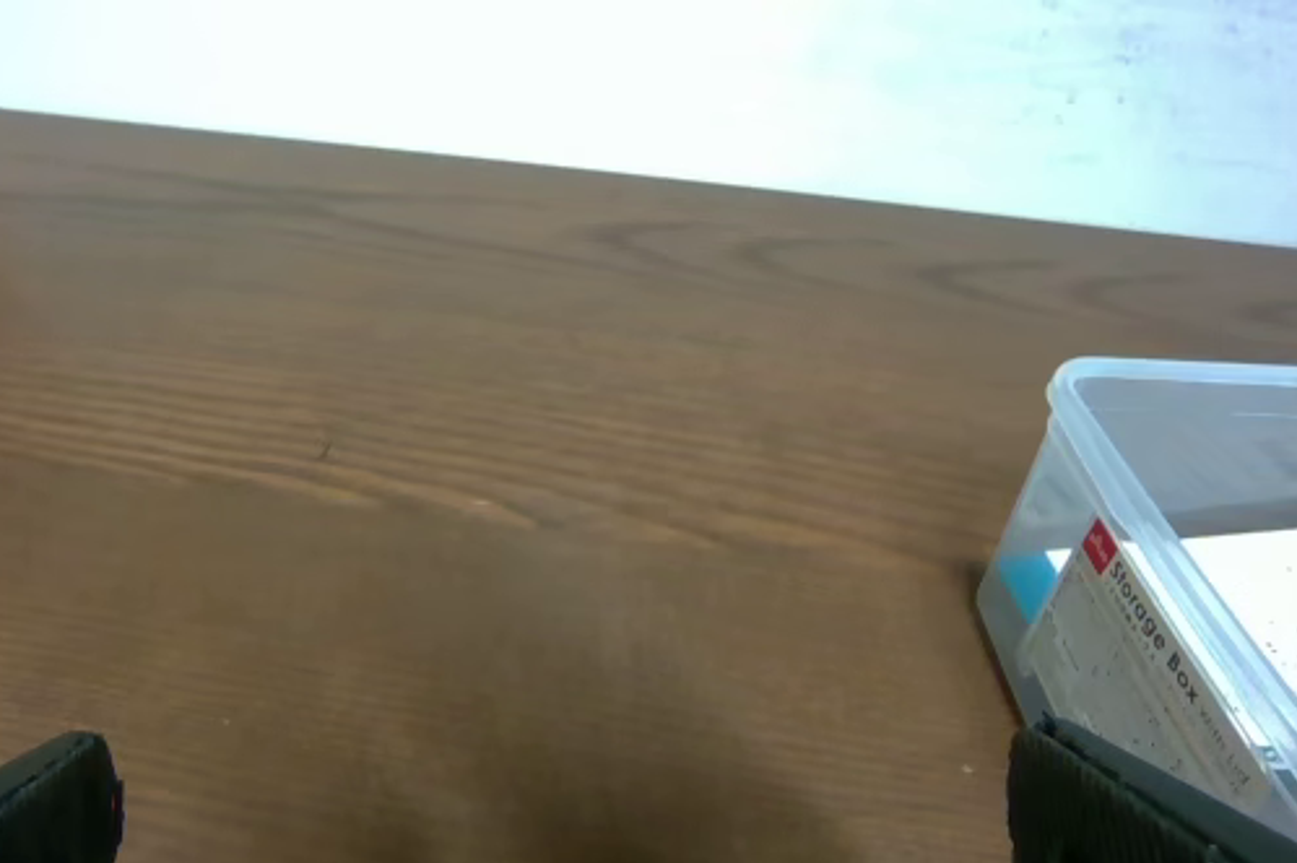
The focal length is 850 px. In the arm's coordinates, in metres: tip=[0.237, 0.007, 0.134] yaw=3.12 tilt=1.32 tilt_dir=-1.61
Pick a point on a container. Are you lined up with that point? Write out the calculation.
Container: pixel (1199, 586)
Going straight down, the gripper lands: below the image
Gap right in the image ~ 0.145 m
Gap up in the image ~ 0.079 m
Image right, in the arm's axes = (cos(yaw), sin(yaw)) = (cos(3.12), sin(3.12)) = (-1.000, 0.022)
Image up, in the arm's axes = (-sin(yaw), cos(yaw)) = (-0.022, -1.000)
Move = gap right * image right + gap up * image up = 0.145 * (-1.000, 0.022) + 0.079 * (-0.022, -1.000) = (-0.147, -0.076) m
Goal = tip + move = (0.237, 0.007) + (-0.147, -0.076) = (0.090, -0.069) m
Length of the move = sqrt((-0.147)**2 + (-0.076)**2) = 0.165 m
Lined up (within 0.02 m)? 0.165 >= 0.02, so no
